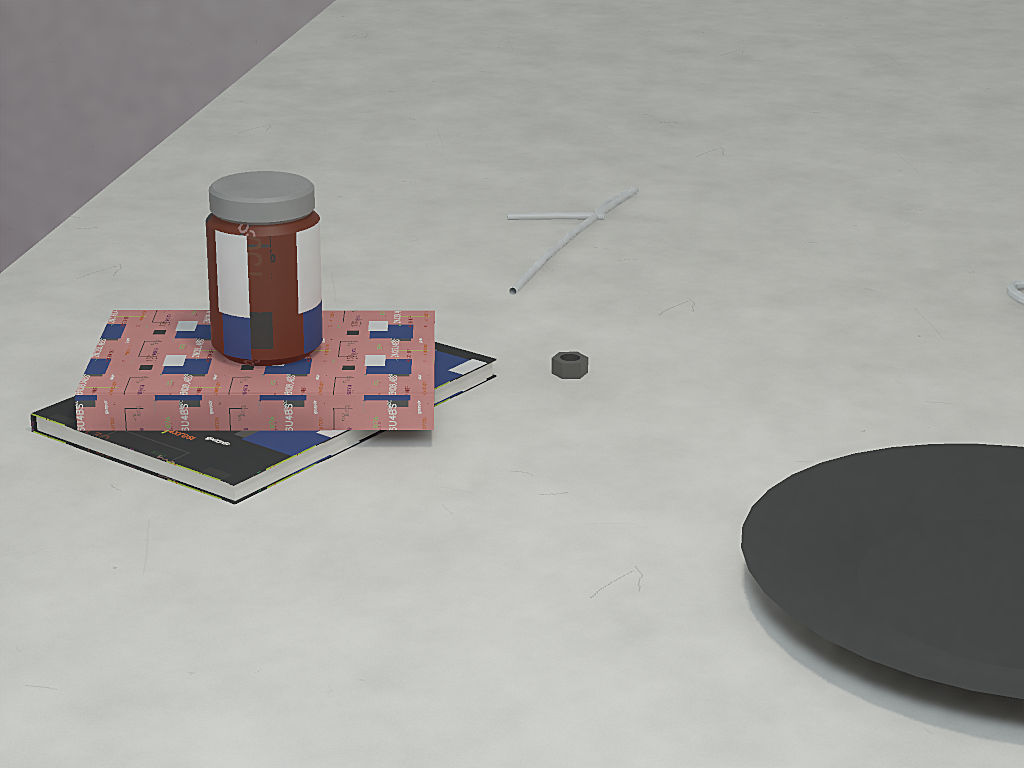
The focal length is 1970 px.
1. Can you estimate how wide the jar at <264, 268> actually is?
61 millimetres
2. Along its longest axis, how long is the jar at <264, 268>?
109 millimetres
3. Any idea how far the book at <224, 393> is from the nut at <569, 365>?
220 millimetres
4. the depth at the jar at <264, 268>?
1070 millimetres
